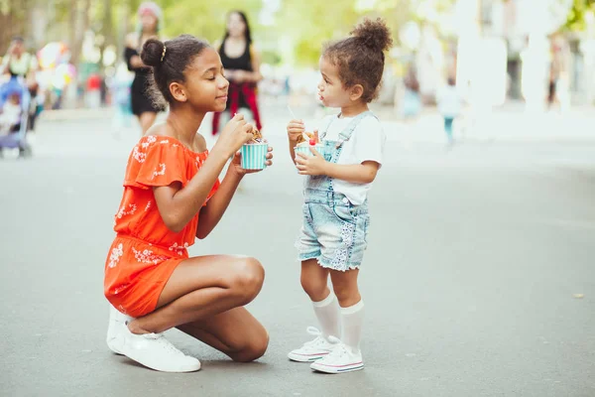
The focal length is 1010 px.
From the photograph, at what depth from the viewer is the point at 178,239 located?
4.66 meters

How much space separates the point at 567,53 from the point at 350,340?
6001cm

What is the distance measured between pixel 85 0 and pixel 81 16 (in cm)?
97

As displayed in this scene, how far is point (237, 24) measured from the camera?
11773 mm

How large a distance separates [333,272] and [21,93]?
13.0m

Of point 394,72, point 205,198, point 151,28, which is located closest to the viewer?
point 205,198

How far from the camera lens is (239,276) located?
4.45 m

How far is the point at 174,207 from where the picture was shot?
4.35 metres

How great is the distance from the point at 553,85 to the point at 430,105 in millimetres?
15697

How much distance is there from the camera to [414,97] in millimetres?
23703

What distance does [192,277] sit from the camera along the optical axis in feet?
14.7

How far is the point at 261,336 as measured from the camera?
4.77 m

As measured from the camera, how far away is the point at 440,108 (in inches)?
835

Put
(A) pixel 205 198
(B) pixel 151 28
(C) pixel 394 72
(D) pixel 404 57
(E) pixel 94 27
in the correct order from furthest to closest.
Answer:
(E) pixel 94 27 > (C) pixel 394 72 > (D) pixel 404 57 > (B) pixel 151 28 > (A) pixel 205 198

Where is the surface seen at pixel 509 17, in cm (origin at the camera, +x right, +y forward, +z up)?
(1504, 7175, 1286)

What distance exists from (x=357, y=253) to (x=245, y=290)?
54 cm

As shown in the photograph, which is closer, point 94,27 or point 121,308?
point 121,308

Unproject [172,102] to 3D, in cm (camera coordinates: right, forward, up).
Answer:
(-58, 465, 44)

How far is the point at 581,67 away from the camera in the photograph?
66.9 meters

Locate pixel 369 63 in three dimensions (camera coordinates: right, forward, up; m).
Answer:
(0.32, 4.55, 0.61)

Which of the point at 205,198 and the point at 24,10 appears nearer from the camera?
the point at 205,198

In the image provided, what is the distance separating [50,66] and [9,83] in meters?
18.7

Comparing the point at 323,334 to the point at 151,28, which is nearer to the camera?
the point at 323,334
